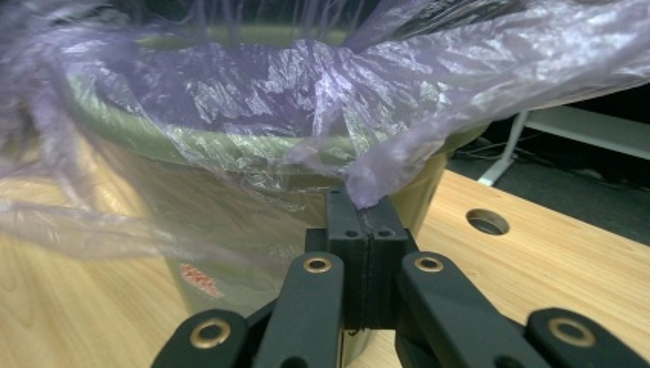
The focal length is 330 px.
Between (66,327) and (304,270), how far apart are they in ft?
0.953

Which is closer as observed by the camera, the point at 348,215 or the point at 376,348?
the point at 348,215

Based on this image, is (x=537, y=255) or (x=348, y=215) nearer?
(x=348, y=215)

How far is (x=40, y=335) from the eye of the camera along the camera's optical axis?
0.827ft

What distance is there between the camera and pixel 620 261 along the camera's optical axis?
358 millimetres

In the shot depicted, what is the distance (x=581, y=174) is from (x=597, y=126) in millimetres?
350

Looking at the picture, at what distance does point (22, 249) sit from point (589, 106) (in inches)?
83.89

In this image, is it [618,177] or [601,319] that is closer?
[601,319]

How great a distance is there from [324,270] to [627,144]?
202.4cm

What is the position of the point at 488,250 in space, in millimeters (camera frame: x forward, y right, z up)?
(358, 177, -72)

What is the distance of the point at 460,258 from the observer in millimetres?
345

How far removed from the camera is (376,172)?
3.88 inches

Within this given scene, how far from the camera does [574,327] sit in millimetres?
52

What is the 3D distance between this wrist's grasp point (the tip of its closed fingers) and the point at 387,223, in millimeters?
30

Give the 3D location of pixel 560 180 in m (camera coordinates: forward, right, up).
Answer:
(1.774, 1.265, 0.020)

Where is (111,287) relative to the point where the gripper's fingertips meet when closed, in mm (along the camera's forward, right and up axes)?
(178, -196, -84)

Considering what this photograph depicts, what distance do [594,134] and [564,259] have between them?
5.370ft

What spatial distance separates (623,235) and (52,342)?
189.0 cm

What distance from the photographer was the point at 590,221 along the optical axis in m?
1.484

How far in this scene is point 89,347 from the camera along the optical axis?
0.246 metres

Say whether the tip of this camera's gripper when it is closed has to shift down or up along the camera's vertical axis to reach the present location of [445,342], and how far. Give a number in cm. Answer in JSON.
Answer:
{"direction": "down", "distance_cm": 1.7}

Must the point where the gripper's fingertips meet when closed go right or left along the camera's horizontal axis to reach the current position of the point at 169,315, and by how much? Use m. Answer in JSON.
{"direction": "left", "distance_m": 0.135}

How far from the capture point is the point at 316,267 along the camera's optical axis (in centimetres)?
6.8

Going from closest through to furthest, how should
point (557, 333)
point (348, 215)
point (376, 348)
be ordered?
point (557, 333)
point (348, 215)
point (376, 348)

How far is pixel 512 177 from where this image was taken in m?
1.767

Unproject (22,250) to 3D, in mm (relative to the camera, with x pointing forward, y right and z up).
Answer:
(323, -294, -65)

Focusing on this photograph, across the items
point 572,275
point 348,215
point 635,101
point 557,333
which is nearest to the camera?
point 557,333
